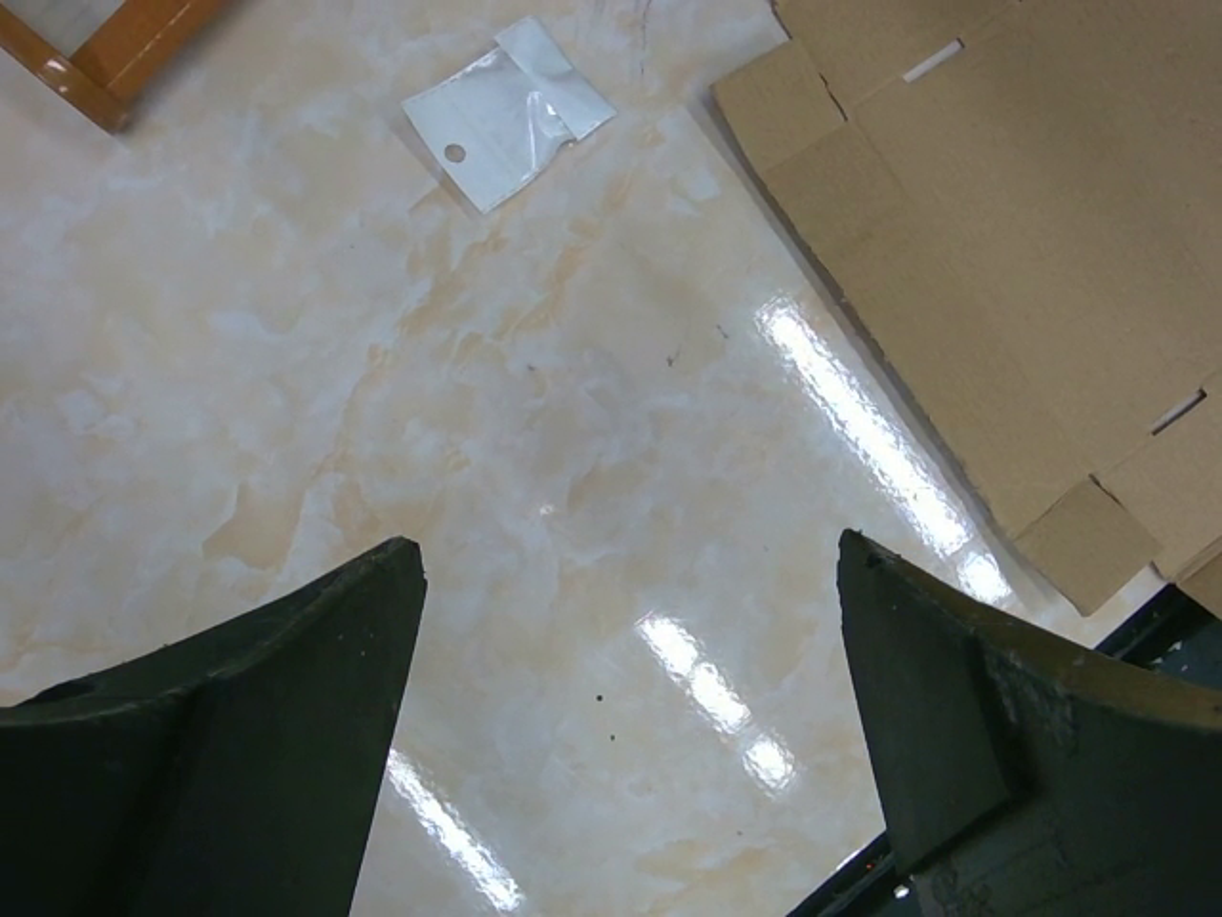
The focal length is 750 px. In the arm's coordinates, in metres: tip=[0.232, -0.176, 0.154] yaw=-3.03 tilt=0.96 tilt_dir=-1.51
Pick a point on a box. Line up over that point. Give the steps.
Box: at (995, 167)
Spot straight below the gripper: (606, 543)
Error right in the picture ≈ 0.160 m
Error up in the picture ≈ 0.151 m
Picture right, in the arm's axes = (cos(yaw), sin(yaw)) = (cos(-3.03), sin(-3.03)) = (-0.994, -0.111)
Picture up, in the arm's axes = (-sin(yaw), cos(yaw)) = (0.111, -0.994)
Move = error right × picture right + error up × picture up = 0.160 × (-0.994, -0.111) + 0.151 × (0.111, -0.994) = (-0.142, -0.168) m
Goal = tip + move = (0.232, -0.176) + (-0.142, -0.168) = (0.090, -0.344) m
Length of the move = √((-0.142)² + (-0.168)²) = 0.220 m
Lined up before moving (within 0.02 m)? 0.220 ≥ 0.02, so no
